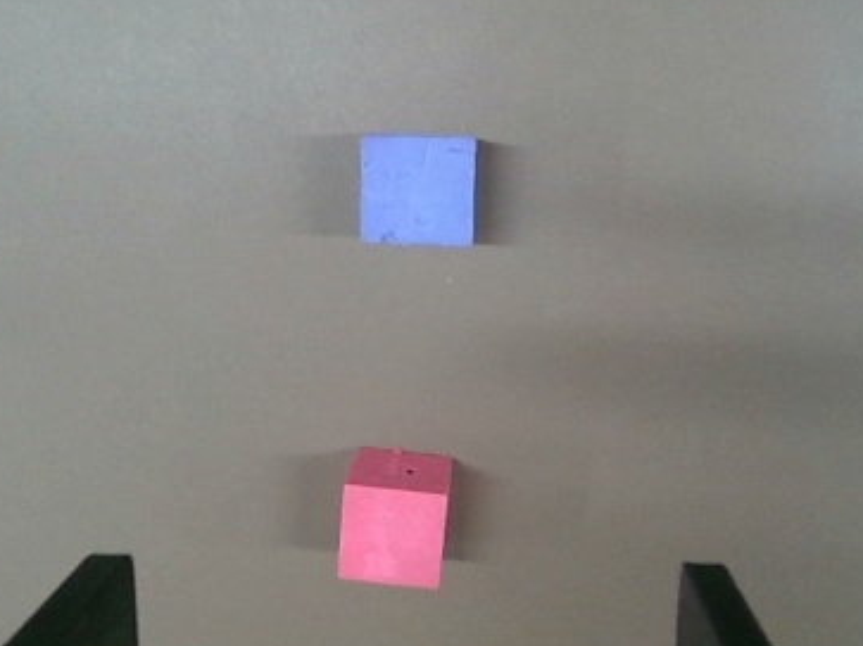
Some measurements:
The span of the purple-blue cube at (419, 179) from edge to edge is 0.060m.
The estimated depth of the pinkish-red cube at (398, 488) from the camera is 0.529m.
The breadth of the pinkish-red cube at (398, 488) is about 0.059m.
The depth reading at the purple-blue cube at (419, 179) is 0.498m.
